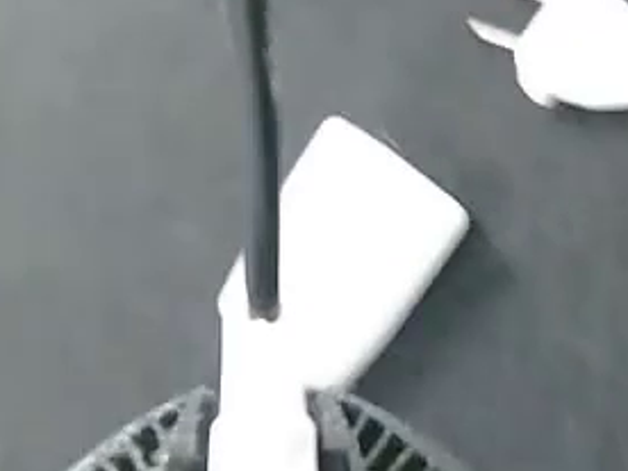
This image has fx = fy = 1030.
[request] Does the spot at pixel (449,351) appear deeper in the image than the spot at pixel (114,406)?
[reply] No
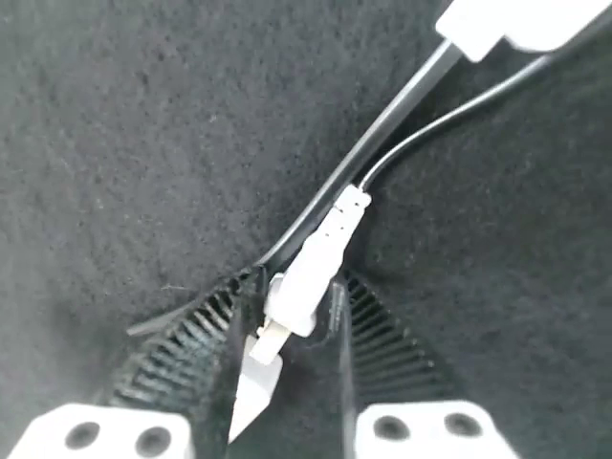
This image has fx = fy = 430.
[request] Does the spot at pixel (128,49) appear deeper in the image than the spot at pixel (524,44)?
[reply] Yes
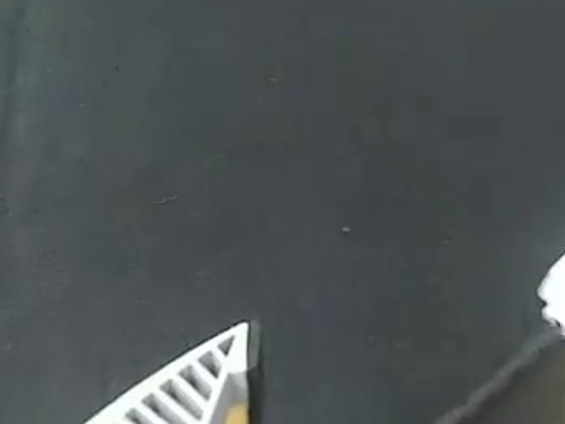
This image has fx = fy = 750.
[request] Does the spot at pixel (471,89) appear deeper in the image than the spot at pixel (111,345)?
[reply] Yes
